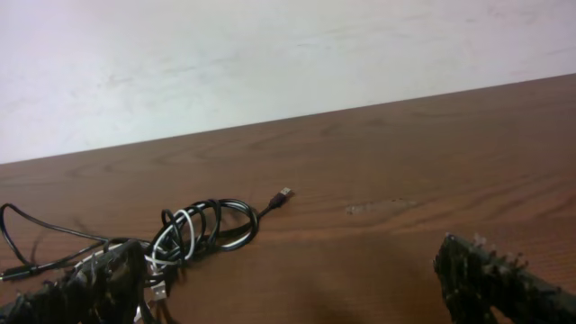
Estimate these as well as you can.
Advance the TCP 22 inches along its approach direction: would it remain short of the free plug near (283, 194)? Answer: no
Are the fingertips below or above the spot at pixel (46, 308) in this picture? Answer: above
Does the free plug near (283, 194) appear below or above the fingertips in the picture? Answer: above
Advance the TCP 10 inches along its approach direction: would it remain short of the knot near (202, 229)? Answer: no
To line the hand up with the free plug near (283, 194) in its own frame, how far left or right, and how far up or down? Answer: left by 0.004 meters, then down by 0.134 meters
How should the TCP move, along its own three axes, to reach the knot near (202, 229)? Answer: left by 0.099 meters, then down by 0.147 meters, then forward by 0.209 meters
